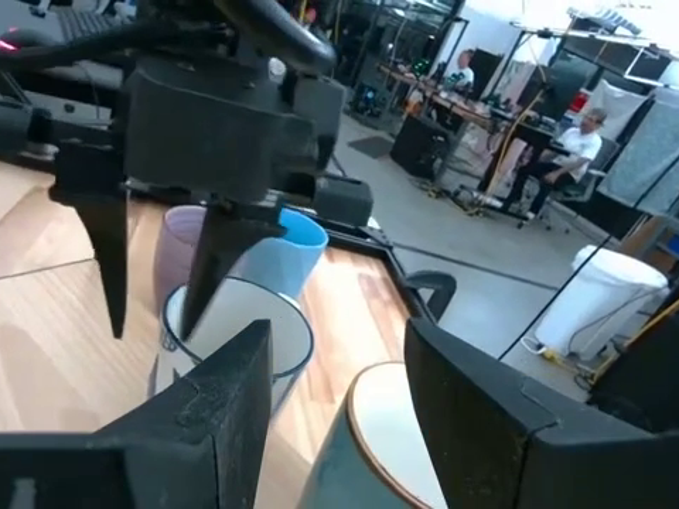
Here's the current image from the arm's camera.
**What distance is the surface at x=480, y=248 from the camera at?**
3.82 meters

**Distance between the surface at x=631, y=400 and the surface at x=666, y=194 please**
2.61 meters

**Between the surface at x=361, y=382 and the surface at x=282, y=147, which is at greater depth?**
The surface at x=361, y=382

**Estimate how far from the lens the surface at x=631, y=400 is.**
2.17 meters

**Estimate the camera's range to the surface at x=666, y=194.**
4.03 meters

**Could you work out the distance between the surface at x=282, y=147 and the surface at x=480, y=248?**
3.84 meters

**Say the depth of the surface at x=474, y=113.**
4.58 meters

